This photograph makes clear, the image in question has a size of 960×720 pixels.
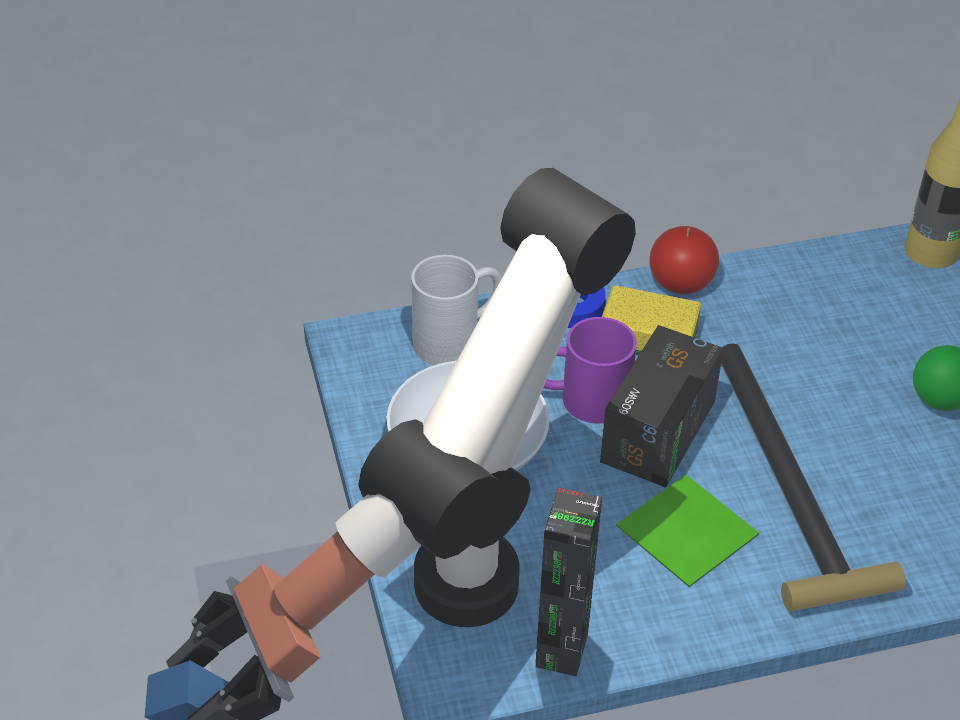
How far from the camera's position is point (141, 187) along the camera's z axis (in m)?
3.341

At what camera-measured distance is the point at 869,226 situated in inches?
129.39

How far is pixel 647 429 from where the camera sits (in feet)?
5.054

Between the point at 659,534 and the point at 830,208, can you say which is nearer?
the point at 659,534

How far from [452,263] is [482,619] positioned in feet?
1.322

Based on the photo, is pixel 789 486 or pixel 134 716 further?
pixel 134 716

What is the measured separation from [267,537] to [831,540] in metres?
1.376

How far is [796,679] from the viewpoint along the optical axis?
99.06 inches

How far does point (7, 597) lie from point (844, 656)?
5.157ft

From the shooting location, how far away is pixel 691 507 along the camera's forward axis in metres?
1.562

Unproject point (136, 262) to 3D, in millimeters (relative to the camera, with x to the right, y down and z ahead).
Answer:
(-671, -191, 3177)

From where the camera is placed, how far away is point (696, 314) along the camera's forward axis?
1705 mm

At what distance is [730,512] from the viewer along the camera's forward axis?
1.559m

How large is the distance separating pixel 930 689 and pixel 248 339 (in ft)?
4.450

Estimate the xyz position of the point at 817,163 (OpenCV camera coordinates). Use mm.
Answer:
(712, -415, 3430)

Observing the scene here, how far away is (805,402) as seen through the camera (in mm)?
1667

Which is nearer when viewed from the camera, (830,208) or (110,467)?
(110,467)
